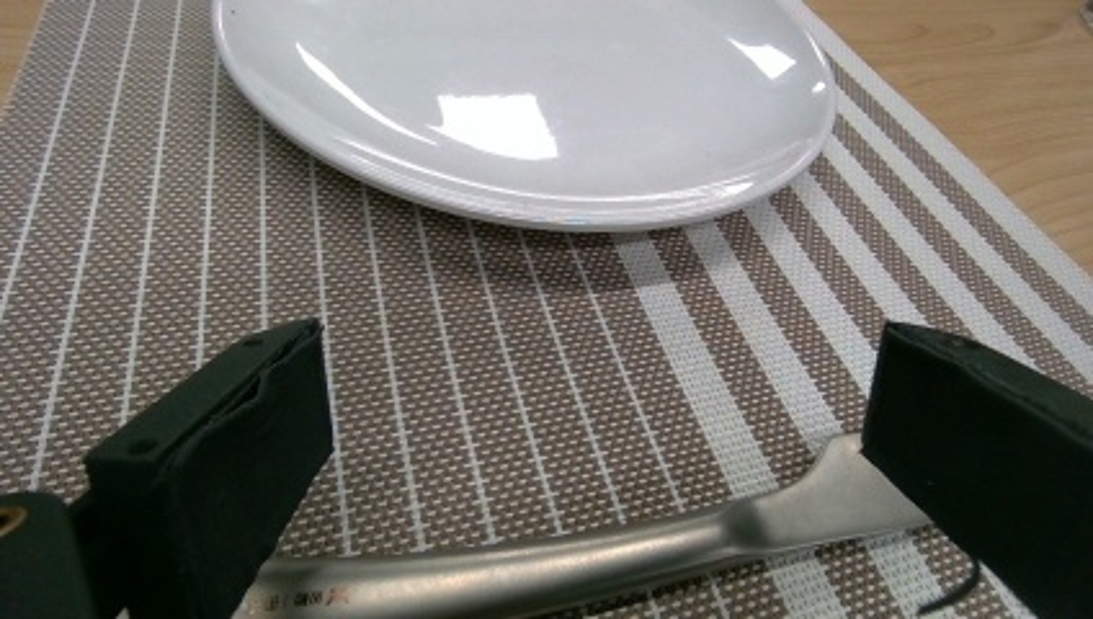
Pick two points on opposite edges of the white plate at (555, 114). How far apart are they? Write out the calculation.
Real size ≈ 16.5 cm
Opposite edges: (264, 116), (833, 116)
Size in pixels = 833 - 264 = 569 px
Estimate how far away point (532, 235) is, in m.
0.15
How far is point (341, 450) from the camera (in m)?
0.11
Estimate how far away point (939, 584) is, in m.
0.11
